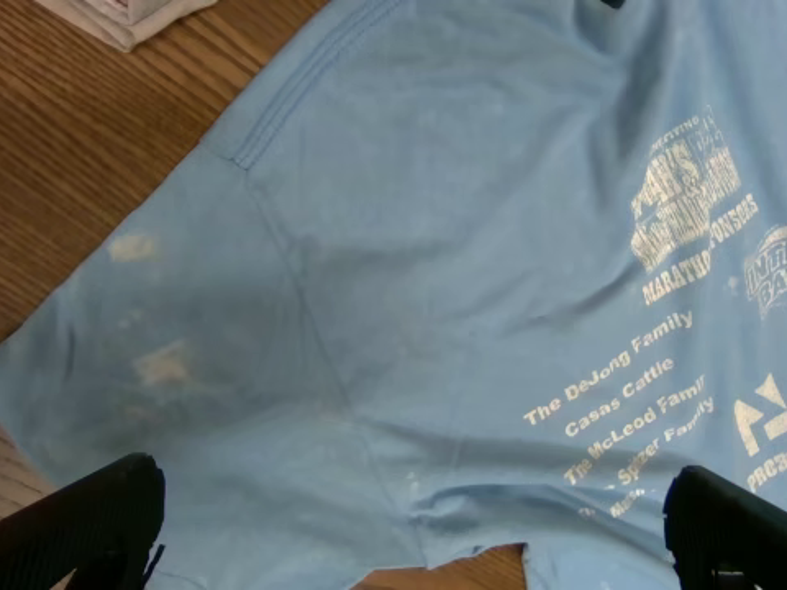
Is the cloth at (123,25) located at the right of the gripper, in this picture? -> no
What forward distance along the gripper's axis separates the fingertips from the cloth at (123,25) (centimeters)? -> 16.1 centimeters
Distance from the jaw tips to the T-shirt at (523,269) along the approach axis (centimeters)? -> 18.2 centimeters
Looking at the gripper, is the T-shirt off to its left or its right? -> right
Which direction along the image's vertical axis must the gripper shift to point at the cloth at (123,25)? -> up
